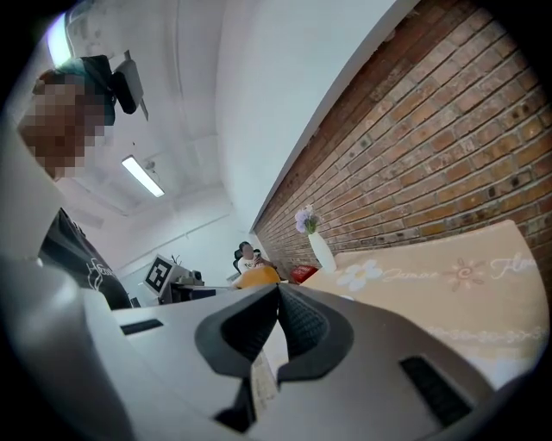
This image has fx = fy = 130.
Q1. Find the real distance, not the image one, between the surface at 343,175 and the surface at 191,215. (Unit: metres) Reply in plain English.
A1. approx 3.61 m

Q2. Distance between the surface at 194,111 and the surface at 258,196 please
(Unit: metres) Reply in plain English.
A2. About 1.70 m apart.

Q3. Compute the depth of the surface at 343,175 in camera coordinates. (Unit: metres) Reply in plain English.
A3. It's roughly 0.66 m from the lens.

